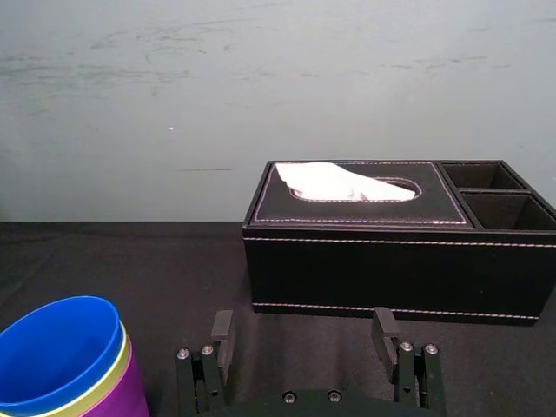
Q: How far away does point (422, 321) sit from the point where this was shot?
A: 11.6 in
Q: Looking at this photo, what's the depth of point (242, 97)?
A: 24.1 in
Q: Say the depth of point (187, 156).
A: 27.1 in
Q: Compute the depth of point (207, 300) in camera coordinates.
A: 13.1 in
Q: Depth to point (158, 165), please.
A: 27.7 in
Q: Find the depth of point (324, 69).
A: 22.4 in
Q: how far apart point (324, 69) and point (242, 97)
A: 5.9 in
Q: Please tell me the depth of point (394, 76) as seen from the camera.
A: 22.1 in
